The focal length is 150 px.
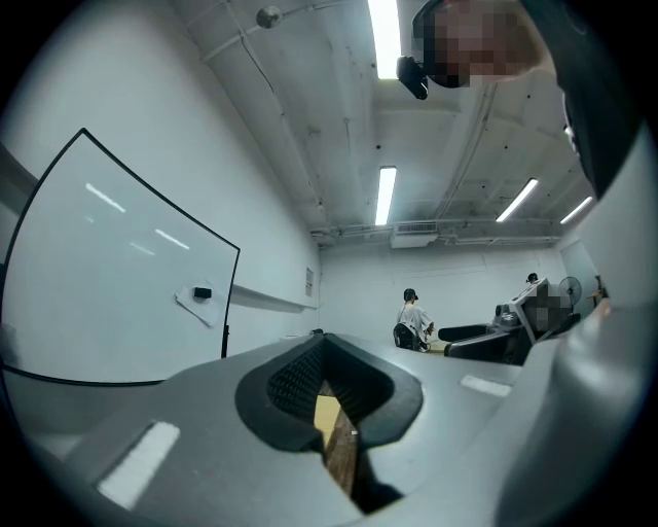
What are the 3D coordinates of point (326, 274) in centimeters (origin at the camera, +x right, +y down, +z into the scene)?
(-1.7, 29.5, 383.0)

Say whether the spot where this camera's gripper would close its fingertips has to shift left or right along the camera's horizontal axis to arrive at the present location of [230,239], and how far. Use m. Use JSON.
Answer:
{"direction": "left", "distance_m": 0.832}

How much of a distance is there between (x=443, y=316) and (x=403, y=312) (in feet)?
6.20

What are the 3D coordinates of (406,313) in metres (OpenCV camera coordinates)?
(1.109, 0.713, 1.971)

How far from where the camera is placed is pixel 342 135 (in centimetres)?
169.2

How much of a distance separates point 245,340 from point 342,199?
266.7 centimetres

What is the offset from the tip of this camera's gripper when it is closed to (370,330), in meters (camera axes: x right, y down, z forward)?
(0.945, 1.449, 3.061)

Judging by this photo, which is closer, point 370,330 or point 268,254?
point 268,254

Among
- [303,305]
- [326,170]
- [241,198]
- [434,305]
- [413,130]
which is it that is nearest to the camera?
[241,198]

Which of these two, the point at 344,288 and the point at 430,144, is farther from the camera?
the point at 344,288

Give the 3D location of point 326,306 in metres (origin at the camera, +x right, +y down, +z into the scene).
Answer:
(-0.016, 1.027, 3.552)

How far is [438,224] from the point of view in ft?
9.60

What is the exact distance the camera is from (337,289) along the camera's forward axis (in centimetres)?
364.0

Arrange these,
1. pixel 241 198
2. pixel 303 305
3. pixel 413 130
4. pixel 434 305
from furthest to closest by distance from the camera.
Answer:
pixel 434 305 → pixel 303 305 → pixel 413 130 → pixel 241 198

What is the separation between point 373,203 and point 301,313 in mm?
2562

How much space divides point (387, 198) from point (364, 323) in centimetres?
257.9

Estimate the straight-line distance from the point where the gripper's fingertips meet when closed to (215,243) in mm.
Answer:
1086

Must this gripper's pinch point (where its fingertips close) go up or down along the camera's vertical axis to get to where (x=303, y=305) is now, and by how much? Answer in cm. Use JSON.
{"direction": "down", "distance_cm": 72.5}

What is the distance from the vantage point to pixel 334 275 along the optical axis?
378.2cm

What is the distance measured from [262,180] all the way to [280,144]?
1.648 ft

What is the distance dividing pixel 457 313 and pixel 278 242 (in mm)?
4026

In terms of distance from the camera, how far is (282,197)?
86.05 inches

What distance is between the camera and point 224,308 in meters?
0.92

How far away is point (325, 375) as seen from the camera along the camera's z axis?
0.10m

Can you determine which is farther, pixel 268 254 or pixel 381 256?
pixel 381 256

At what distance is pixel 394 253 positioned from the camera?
3.67 m

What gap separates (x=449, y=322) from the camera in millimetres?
2853
